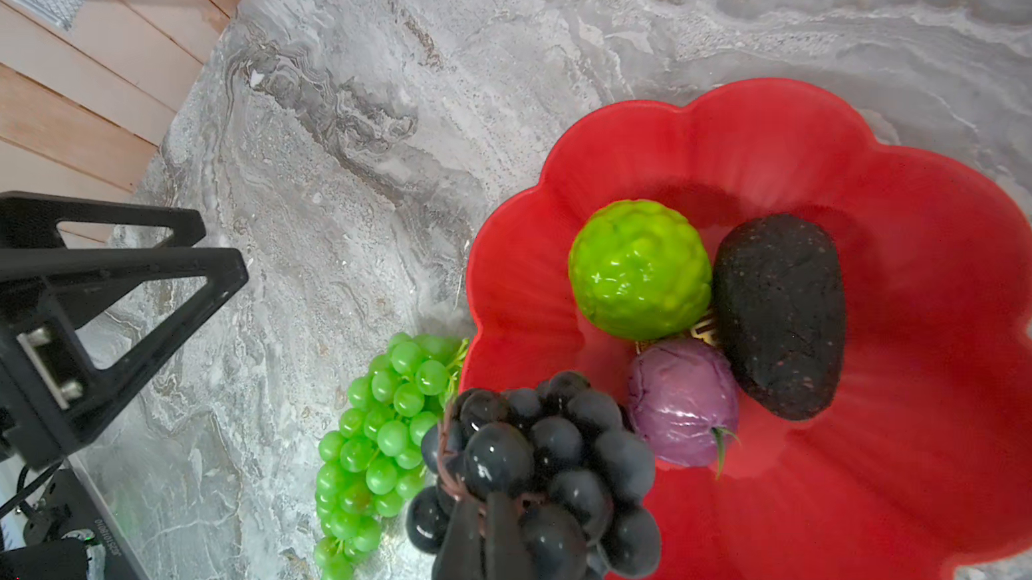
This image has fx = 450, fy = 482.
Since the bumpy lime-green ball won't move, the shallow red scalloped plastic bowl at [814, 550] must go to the left in the image to meet it.
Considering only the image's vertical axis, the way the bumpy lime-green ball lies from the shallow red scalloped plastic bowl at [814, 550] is up.
